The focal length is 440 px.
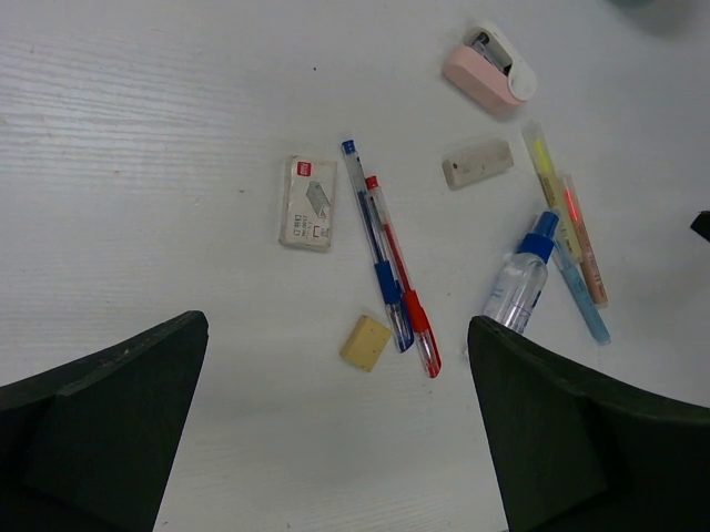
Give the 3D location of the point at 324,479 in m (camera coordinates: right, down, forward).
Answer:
(-0.018, 0.140, 0.292)

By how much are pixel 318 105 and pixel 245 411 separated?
202mm

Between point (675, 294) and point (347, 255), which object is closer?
point (347, 255)

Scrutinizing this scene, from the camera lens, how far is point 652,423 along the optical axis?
0.192 ft

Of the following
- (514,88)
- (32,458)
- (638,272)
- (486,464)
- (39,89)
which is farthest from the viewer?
(638,272)

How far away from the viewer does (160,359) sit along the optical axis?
0.115 m

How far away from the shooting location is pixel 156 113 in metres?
0.250

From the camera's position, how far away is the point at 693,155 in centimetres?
40.7

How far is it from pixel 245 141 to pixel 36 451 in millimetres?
226

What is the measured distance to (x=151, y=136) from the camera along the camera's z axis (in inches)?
9.81

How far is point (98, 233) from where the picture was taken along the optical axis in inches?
9.51

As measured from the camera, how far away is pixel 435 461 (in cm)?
32.2

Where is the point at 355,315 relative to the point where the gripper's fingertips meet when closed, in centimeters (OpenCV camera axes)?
(0.9, 1.2, 14.6)

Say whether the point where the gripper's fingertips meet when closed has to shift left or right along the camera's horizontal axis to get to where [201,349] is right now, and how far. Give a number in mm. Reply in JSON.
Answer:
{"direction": "left", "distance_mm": 45}

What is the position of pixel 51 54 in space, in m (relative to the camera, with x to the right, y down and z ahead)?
(-0.161, -0.118, 0.231)

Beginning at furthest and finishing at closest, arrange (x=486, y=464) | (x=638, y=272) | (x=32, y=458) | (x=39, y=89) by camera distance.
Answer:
(x=638, y=272)
(x=486, y=464)
(x=39, y=89)
(x=32, y=458)

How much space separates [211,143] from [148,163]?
0.038m

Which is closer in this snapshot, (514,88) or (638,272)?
(514,88)

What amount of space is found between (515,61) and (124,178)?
27.0cm

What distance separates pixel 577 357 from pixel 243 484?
0.932ft

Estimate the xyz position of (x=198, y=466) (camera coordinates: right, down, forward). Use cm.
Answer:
(-9.3, 11.8, 26.4)

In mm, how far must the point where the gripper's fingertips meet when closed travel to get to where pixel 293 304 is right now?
135

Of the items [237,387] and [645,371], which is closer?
[237,387]

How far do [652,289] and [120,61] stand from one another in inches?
17.97

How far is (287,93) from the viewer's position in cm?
27.5

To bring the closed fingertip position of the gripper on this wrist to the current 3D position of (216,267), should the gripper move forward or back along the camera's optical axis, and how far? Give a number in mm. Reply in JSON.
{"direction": "forward", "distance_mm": 115}

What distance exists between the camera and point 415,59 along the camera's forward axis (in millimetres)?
305
